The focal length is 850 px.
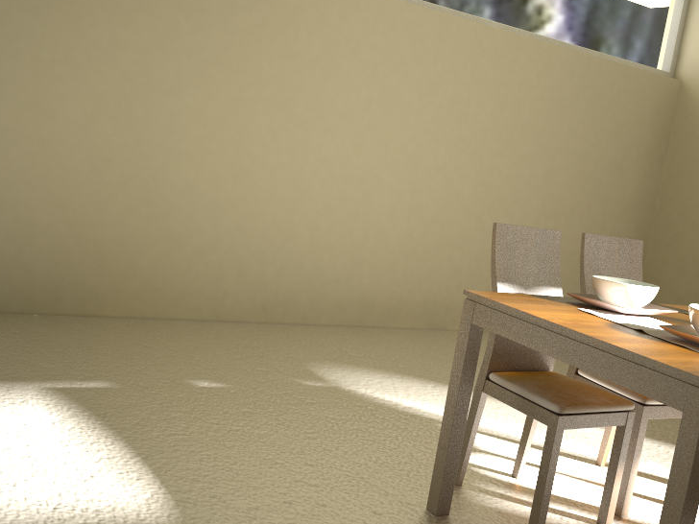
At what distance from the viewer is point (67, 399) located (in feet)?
11.6

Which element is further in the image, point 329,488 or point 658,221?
point 658,221

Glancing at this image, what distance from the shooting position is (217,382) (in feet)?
13.4

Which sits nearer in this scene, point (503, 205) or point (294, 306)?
point (294, 306)

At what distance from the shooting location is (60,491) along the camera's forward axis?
2689mm

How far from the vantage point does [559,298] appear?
3.07m

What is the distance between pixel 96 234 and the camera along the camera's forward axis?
16.0ft

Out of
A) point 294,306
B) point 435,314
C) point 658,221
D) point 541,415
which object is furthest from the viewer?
point 658,221

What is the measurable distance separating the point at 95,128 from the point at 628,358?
343 cm

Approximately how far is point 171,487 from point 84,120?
101 inches

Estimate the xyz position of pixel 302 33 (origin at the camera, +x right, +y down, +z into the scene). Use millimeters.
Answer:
(-287, -1415, 5243)

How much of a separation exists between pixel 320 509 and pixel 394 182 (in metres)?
3.25

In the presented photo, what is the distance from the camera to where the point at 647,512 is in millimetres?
3302

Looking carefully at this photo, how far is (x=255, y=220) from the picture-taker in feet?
17.5

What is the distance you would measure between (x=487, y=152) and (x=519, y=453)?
10.3 feet

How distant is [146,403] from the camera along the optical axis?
3.63 m

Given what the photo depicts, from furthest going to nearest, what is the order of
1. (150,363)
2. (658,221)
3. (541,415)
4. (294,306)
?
1. (658,221)
2. (294,306)
3. (150,363)
4. (541,415)

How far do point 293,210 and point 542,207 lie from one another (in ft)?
6.95

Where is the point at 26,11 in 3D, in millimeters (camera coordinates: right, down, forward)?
(-1686, -1307, 4465)

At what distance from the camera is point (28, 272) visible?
4732 millimetres

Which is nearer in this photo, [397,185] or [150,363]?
[150,363]

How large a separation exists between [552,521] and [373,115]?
3.22 m

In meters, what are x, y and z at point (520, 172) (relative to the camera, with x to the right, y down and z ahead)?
(1.28, -0.67, 6.31)
